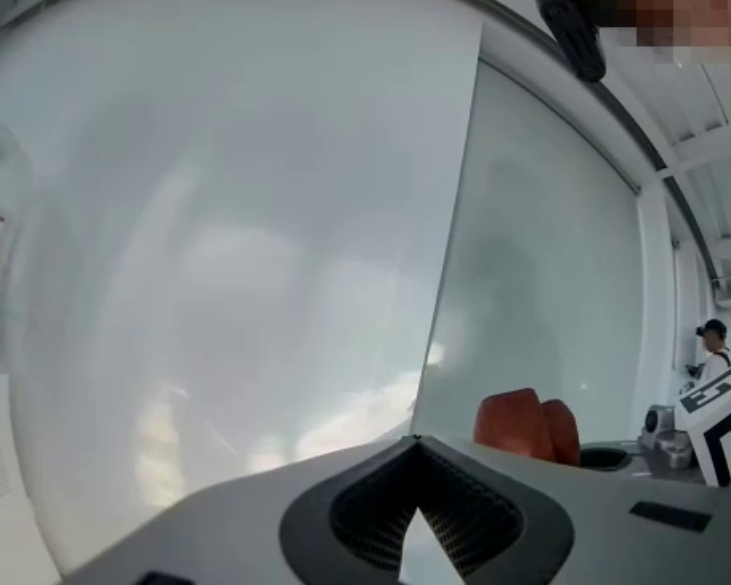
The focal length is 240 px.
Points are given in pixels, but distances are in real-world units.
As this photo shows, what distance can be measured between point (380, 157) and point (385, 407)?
542mm

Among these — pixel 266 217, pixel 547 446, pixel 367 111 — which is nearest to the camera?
pixel 547 446

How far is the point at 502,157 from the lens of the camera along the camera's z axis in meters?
0.812

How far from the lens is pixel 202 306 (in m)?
0.419

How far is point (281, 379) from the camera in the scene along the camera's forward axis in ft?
1.380

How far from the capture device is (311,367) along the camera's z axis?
0.433 meters

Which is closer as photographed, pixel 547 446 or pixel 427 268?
pixel 547 446

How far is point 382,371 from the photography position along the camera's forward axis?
1.486 feet

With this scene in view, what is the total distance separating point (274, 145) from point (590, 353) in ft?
4.450

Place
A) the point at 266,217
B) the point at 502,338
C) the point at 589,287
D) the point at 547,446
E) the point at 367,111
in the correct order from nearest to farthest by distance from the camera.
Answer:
the point at 547,446
the point at 266,217
the point at 367,111
the point at 502,338
the point at 589,287

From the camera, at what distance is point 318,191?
0.489 m

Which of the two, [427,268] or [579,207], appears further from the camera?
[579,207]

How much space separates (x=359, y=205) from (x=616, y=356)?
1.425 metres

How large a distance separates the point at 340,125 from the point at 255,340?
0.499m

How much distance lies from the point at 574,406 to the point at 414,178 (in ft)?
3.523

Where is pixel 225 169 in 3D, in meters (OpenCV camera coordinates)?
(-0.296, -0.257, 0.466)

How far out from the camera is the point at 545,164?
0.876m

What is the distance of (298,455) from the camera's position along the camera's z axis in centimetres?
40.1

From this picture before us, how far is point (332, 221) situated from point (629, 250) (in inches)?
69.40

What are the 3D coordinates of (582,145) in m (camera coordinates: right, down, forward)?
(1.258, -0.970, 1.015)

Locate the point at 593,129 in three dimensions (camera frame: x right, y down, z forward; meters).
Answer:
(1.377, -1.131, 0.991)

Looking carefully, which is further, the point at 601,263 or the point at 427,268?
the point at 601,263

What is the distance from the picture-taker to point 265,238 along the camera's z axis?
0.457 m
